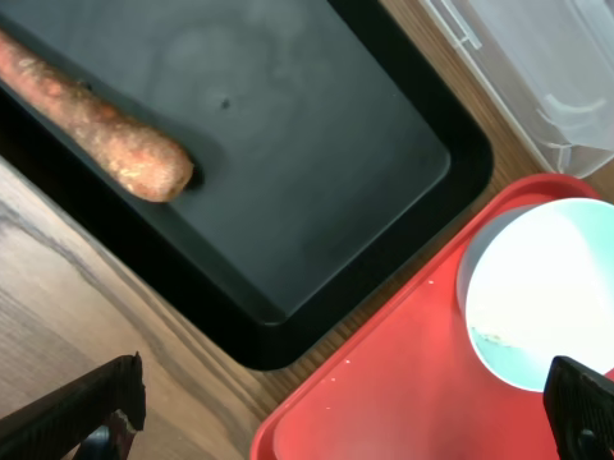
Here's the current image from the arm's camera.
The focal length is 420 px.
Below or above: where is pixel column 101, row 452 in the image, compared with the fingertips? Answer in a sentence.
In the image, pixel column 101, row 452 is below the fingertips.

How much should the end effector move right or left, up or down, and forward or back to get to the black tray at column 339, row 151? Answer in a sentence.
Using the gripper's own axes, the move from the fingertips to the black tray is 0.4 cm left, 0.5 cm up and 17.7 cm forward.

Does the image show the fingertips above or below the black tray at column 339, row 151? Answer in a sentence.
The fingertips appear below the black tray at column 339, row 151 in the image.

